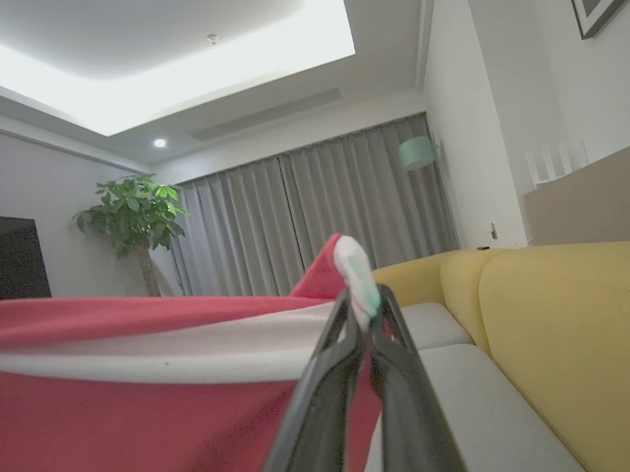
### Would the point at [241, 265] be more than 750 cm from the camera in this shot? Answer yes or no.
no

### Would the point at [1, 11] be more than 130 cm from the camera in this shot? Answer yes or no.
yes

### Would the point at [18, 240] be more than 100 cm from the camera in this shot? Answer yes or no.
yes

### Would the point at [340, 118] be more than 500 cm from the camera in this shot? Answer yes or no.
no

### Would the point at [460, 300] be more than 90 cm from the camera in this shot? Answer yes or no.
yes

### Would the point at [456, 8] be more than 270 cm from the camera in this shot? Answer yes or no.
no

